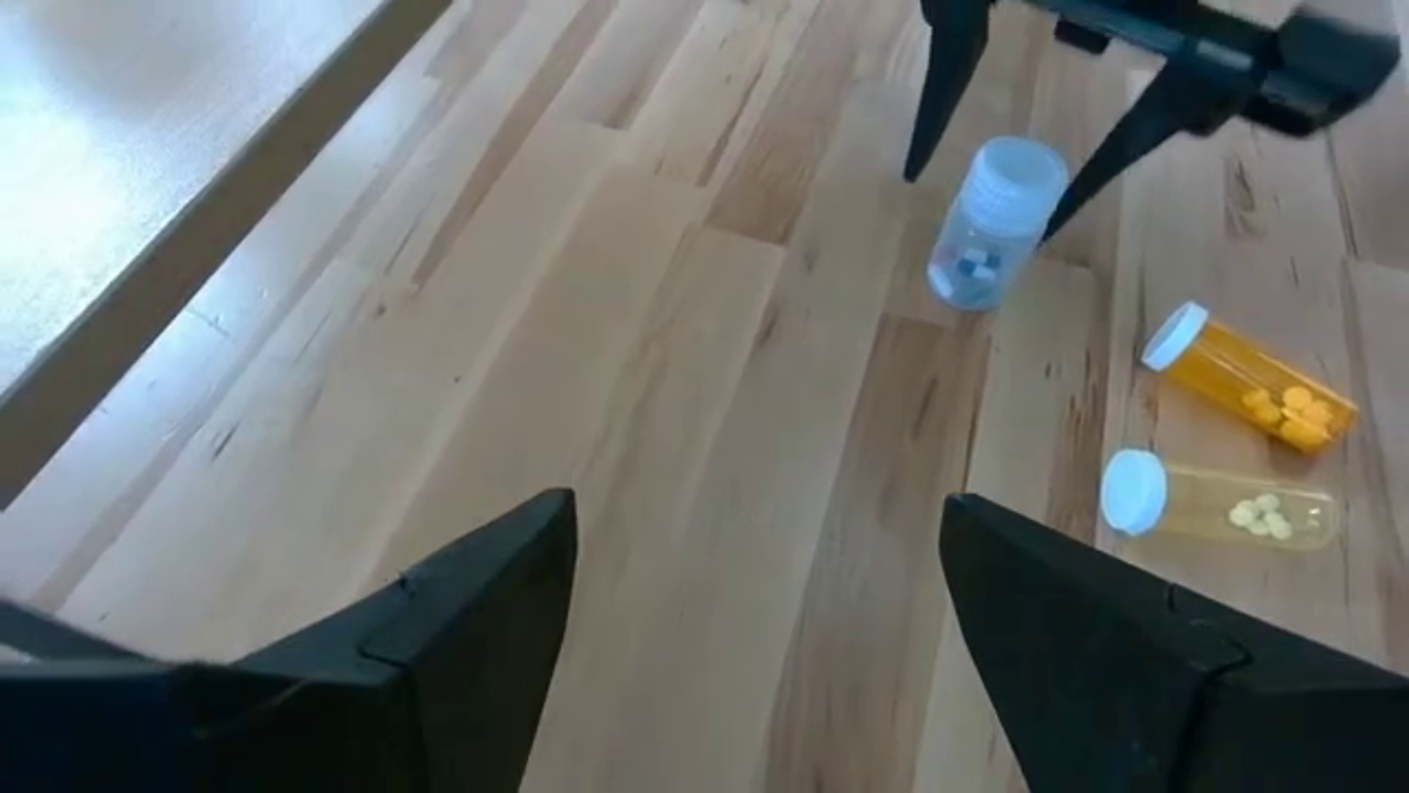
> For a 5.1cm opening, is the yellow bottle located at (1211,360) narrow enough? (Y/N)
Y
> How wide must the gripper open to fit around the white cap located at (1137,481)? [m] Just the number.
0.021
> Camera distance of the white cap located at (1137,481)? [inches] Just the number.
8.9
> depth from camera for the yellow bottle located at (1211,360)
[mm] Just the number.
252
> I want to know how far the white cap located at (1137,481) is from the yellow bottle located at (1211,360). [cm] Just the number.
6.3
